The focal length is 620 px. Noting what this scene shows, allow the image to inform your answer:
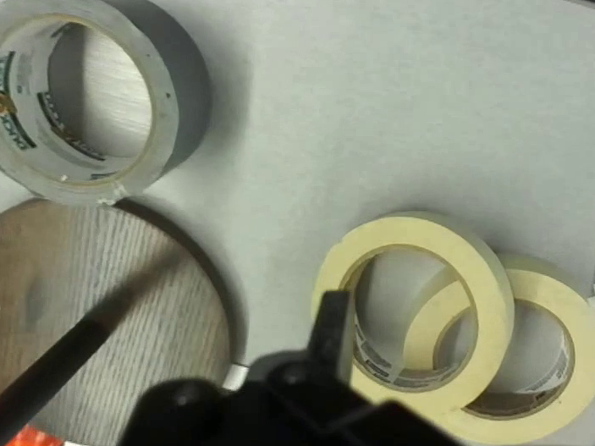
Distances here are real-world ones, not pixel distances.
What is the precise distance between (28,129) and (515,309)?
0.943 ft

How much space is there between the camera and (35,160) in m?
0.339

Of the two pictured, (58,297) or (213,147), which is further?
(58,297)

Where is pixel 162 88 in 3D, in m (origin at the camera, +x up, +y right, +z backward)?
(0.064, -0.062, -0.309)

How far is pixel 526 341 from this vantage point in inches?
14.34

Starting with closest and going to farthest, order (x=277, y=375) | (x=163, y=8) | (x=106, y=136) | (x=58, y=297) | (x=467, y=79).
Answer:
(x=277, y=375) < (x=467, y=79) < (x=163, y=8) < (x=106, y=136) < (x=58, y=297)

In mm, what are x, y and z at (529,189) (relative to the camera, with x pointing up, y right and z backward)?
(19, 129, -333)

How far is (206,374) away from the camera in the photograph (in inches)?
15.78

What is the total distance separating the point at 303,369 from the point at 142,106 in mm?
278

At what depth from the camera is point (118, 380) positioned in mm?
414

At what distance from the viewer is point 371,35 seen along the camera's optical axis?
1.070 feet

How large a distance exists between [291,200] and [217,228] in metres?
0.049

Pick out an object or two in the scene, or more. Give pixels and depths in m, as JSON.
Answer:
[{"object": "grey tape roll", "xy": [179, 104], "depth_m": 0.311}]

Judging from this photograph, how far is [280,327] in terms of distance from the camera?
1.305 feet

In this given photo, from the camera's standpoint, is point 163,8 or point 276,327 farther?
point 276,327

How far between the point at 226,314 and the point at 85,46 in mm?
169

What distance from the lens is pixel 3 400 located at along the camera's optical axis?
329 millimetres

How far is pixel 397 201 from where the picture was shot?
352 millimetres
